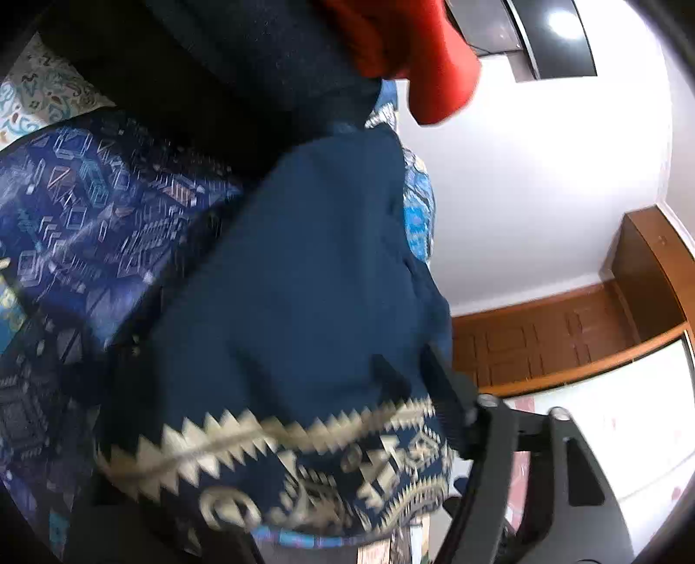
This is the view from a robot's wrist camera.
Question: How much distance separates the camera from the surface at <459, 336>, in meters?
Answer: 1.99 m

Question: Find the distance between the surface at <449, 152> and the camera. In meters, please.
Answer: 1.23 m

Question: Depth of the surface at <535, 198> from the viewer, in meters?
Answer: 1.29 m

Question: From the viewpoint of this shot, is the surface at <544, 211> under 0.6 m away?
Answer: no

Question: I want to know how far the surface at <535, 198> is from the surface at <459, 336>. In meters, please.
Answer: 1.21 m

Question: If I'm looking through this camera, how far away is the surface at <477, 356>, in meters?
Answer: 1.79 m

